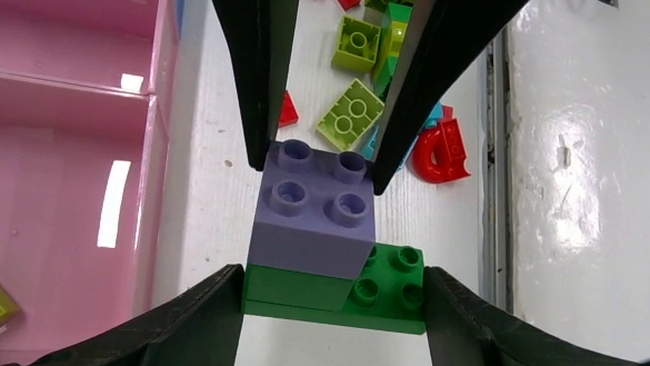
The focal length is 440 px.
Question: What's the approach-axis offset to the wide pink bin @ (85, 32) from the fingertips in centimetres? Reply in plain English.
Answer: Roughly 20.8 cm.

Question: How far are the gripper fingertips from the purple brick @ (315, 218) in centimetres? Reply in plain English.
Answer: Roughly 4.3 cm.

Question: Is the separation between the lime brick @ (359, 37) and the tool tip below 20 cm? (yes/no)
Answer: No.

